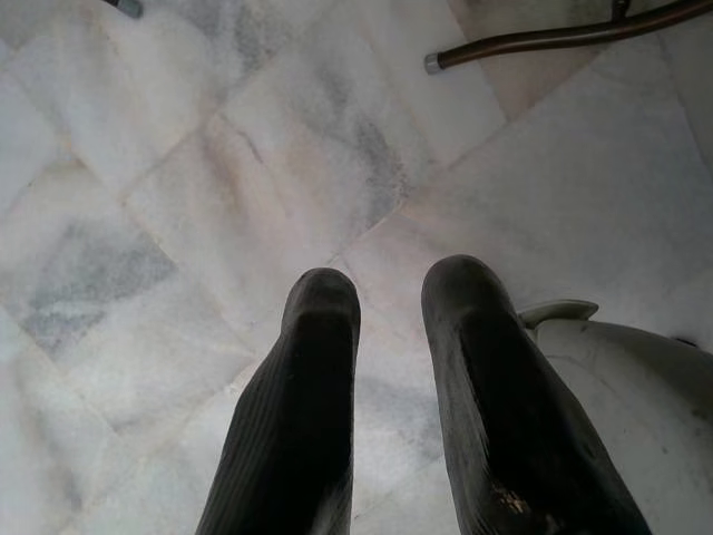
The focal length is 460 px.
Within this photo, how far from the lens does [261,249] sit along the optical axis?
26.66 inches

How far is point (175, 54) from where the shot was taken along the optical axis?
67.6 cm

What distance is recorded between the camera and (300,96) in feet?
2.171

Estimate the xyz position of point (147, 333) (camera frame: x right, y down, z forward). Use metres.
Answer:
(-0.321, 0.103, 0.703)

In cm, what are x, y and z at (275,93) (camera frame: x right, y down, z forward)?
(-12.0, -24.7, 66.5)

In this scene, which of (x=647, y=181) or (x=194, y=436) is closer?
(x=647, y=181)

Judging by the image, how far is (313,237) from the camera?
2.196 ft

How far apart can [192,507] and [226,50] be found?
0.691 m

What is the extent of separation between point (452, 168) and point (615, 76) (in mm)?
247

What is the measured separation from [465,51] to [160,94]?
436mm

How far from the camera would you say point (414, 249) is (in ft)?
2.163

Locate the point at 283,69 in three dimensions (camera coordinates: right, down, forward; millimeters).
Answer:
(-109, -280, 663)

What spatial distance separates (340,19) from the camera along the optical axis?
653 mm

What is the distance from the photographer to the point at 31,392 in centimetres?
72.8

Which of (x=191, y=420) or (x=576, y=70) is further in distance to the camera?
(x=191, y=420)

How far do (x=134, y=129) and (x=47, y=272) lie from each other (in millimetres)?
257

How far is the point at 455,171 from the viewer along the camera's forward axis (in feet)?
2.130

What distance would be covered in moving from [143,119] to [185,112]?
6.6 cm

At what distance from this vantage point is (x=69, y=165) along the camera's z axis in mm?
696

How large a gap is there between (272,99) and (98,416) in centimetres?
55.2

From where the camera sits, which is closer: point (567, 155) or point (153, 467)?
point (567, 155)
